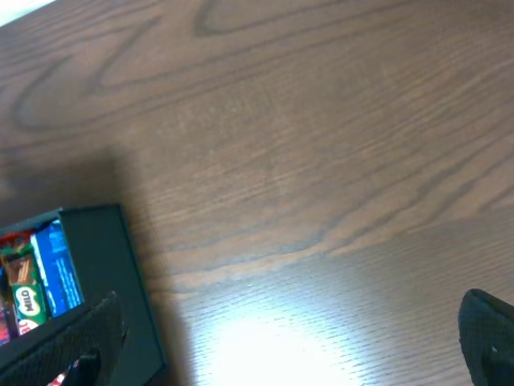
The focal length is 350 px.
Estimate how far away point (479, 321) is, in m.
0.082
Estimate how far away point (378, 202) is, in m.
0.325
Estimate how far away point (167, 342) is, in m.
0.367
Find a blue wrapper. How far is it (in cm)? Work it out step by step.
Position in the image: (57, 271)
Opposite edges: (40, 273), (72, 263)
Size in pixels = sqrt((72 - 40)^2 + (273 - 263)^2) = 34 px
Real size: about 3.0 cm
Distance = focal length * real size / size in pixels = 350 * 3.0 / 34 = 30.9 cm
